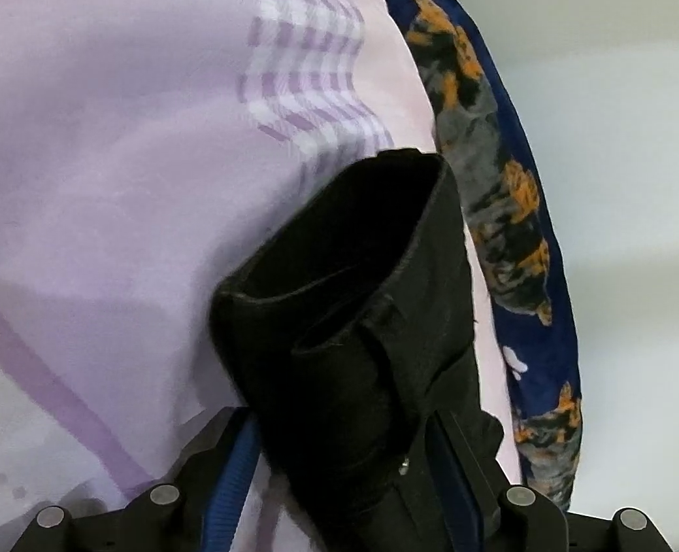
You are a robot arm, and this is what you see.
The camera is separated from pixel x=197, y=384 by 10.7 cm.
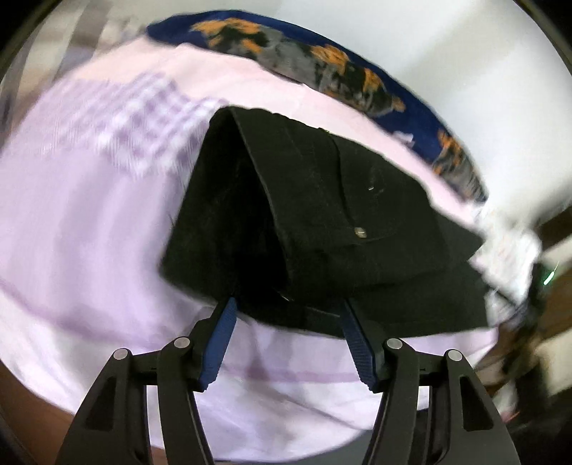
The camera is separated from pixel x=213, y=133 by 16.2 cm.
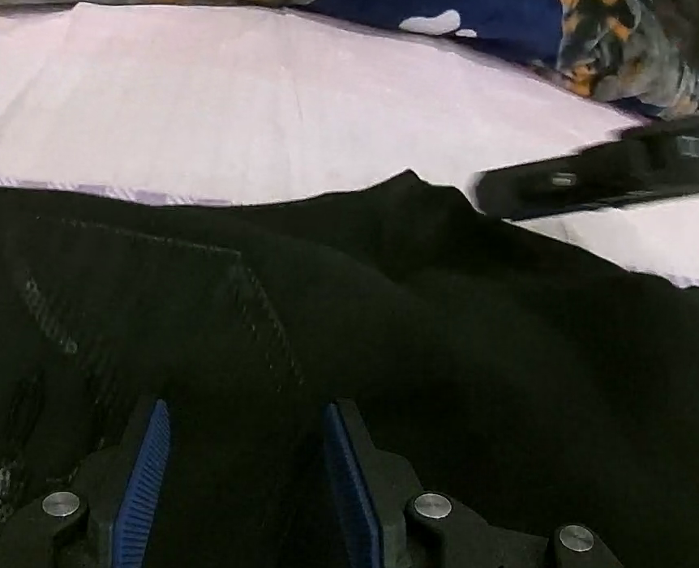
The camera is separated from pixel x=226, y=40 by 29.0 cm.
